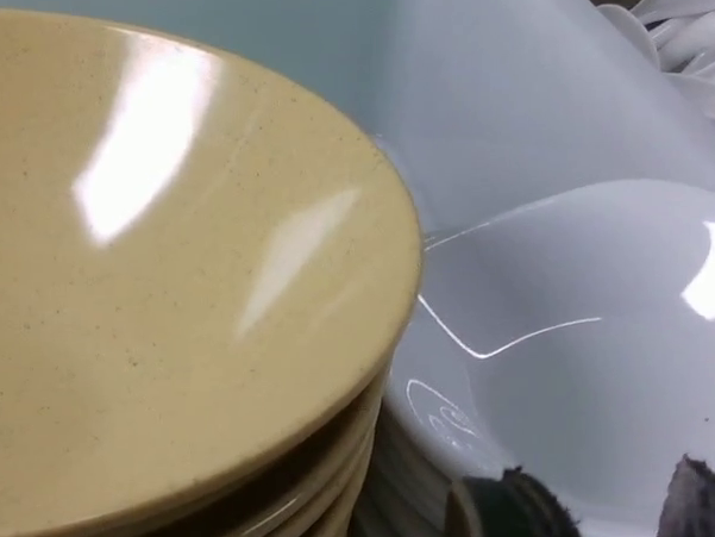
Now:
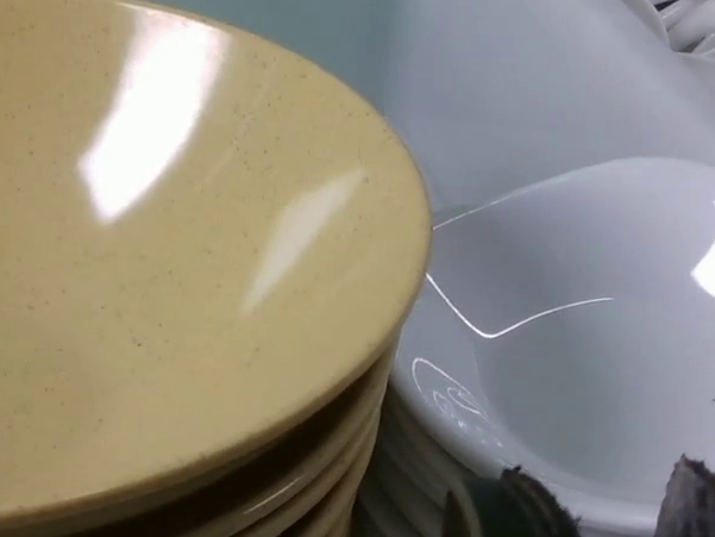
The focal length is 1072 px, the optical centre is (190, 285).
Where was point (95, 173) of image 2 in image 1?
[90, 194]
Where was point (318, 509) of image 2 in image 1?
[313, 530]
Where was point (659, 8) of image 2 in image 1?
[649, 28]
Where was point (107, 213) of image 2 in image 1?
[102, 234]
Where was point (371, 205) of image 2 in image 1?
[364, 227]
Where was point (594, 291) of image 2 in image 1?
[584, 311]
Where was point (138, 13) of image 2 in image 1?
[131, 38]
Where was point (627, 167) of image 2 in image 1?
[617, 188]
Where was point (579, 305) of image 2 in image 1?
[570, 325]
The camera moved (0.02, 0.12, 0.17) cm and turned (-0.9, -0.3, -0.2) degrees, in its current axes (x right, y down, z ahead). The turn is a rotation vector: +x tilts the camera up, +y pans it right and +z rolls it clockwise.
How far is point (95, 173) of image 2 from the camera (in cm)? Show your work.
In image 1: (90, 194)
Lens distortion: small
Corrected for the turn = (90, 194) rotated by (0.9, 0.3, 0.2) degrees = (96, 177)
Parallax in y = 177 - 173 = 4 px, too small to triangulate
Estimated depth ≈ 33.1 cm
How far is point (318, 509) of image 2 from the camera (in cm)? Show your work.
In image 1: (313, 530)
Lens distortion: small
Corrected for the turn = (313, 530) rotated by (0.9, 0.3, 0.2) degrees = (317, 513)
Parallax in y = 513 - 509 = 4 px, too small to triangulate
Estimated depth ≈ 22.5 cm
